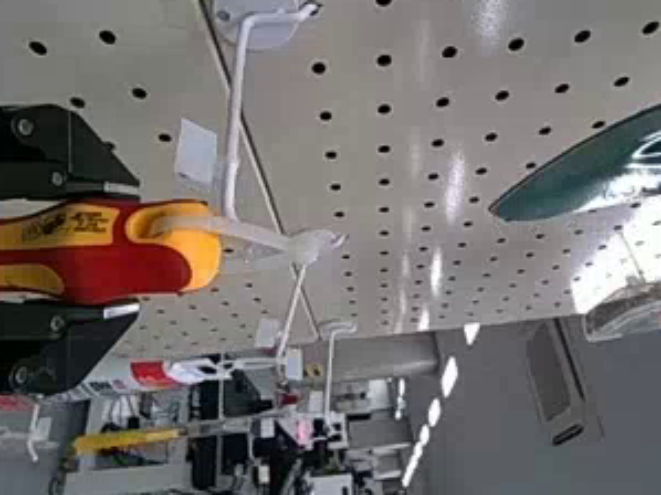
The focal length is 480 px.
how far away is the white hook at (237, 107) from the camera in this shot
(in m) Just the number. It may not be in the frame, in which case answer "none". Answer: 0.17
